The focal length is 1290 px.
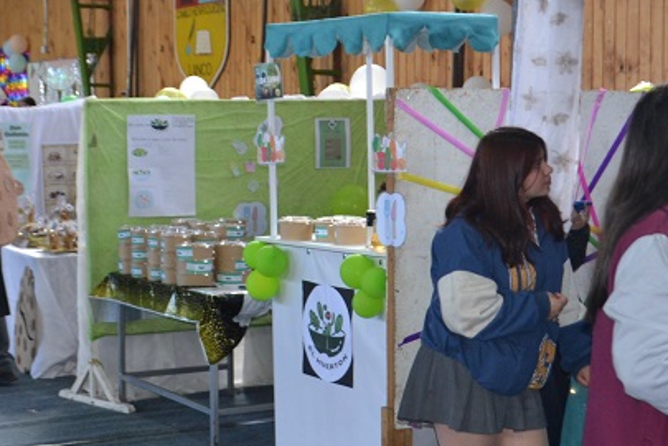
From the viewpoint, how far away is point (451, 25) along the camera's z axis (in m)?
5.09

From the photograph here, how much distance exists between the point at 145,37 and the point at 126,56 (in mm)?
439

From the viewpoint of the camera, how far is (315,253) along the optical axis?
441 cm

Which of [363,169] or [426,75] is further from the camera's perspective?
[426,75]

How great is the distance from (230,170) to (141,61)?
7.54 meters

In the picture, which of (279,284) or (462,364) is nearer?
(462,364)

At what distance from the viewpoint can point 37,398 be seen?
19.7 feet

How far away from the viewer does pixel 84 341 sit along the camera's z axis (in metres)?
5.93

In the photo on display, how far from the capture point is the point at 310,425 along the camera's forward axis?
178 inches

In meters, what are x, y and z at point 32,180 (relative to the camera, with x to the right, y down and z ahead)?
(-1.64, -0.23, 7.02)

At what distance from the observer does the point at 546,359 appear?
3163mm

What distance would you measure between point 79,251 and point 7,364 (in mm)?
840

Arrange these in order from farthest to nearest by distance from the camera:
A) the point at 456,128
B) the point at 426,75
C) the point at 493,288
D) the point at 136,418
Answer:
the point at 426,75, the point at 136,418, the point at 456,128, the point at 493,288

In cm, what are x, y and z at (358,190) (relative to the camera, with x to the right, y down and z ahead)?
(11, -15, 584)

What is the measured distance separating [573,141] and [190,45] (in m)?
9.02

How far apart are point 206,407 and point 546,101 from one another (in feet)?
8.48

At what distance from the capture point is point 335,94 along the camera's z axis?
6.69 metres

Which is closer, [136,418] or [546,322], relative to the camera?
[546,322]

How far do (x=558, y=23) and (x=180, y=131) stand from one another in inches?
108

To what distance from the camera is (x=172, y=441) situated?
17.1 ft

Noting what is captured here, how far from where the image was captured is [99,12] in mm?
13994

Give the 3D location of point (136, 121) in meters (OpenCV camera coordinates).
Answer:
(-0.89, -0.46, 5.82)

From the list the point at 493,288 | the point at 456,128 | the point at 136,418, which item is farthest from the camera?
the point at 136,418
